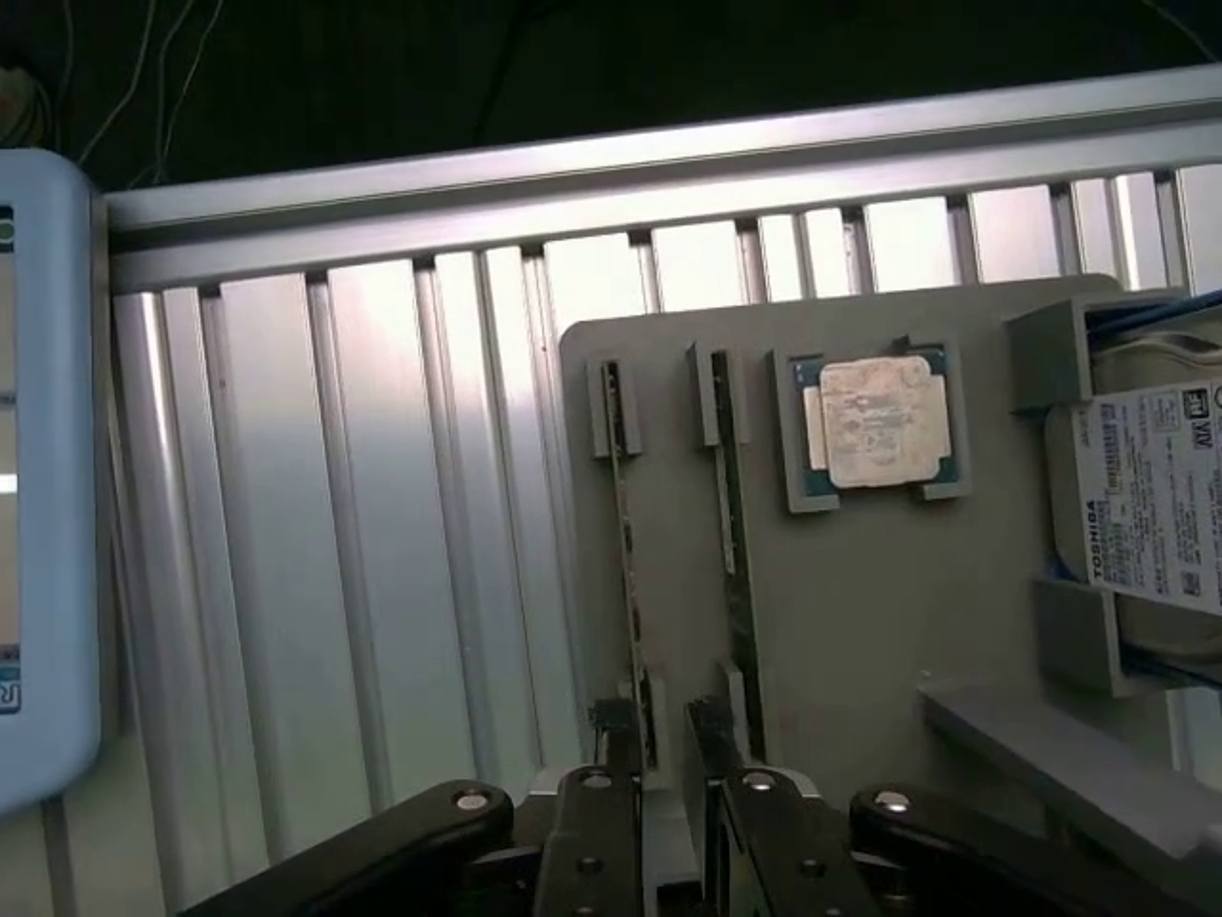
required jaw opening for the square silver processor chip - 4 cm.
the square silver processor chip observed depth - 26 cm.
